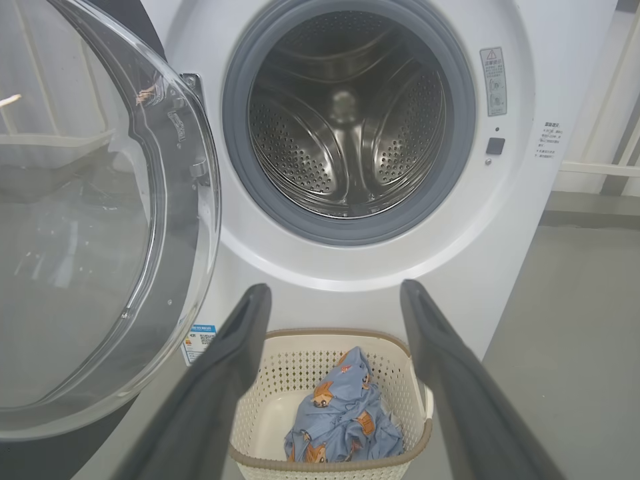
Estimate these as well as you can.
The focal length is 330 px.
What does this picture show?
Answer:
A gripper is held over a basket with a blue patterned cloth in it, in front of an open, empty front-loading washing machine.
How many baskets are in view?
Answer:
There is one basket.
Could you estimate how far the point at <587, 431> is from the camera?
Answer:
52.6 centimetres.
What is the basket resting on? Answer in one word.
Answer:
Floor
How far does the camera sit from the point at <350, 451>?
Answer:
44.7 centimetres.
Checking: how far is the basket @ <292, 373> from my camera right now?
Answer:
58.4 centimetres.
